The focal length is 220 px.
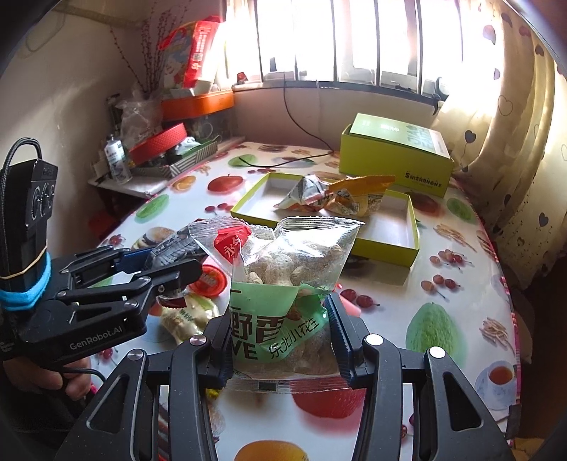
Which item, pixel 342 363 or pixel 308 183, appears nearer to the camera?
pixel 342 363

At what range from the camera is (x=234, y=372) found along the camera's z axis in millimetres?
81

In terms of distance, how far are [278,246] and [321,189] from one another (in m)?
0.253

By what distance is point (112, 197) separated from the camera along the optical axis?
33.81 inches

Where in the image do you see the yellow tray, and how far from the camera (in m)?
(386, 244), 0.257 m

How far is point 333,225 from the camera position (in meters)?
0.098

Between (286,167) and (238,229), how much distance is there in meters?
0.473

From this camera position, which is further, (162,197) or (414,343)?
(162,197)

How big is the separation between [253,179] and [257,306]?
44.2 centimetres

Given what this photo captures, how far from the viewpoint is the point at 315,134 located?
70.7cm

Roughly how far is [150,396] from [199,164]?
2.290 ft

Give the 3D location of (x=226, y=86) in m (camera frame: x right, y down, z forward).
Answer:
(-0.217, -0.599, 0.668)

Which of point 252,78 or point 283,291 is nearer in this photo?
point 283,291

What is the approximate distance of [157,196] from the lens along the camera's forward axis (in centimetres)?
47.1

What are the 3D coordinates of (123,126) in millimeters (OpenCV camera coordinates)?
(-611, -440, 583)

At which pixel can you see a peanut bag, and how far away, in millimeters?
[283,283], 82 millimeters

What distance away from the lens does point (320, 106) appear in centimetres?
63.0

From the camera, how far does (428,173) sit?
1.299 feet

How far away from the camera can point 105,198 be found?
0.862m
